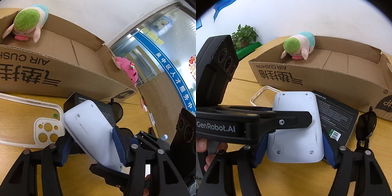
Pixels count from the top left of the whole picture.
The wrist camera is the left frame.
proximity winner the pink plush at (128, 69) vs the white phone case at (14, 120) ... the white phone case
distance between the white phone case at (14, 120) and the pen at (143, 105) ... 69 centimetres
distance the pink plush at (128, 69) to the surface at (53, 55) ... 45 centimetres
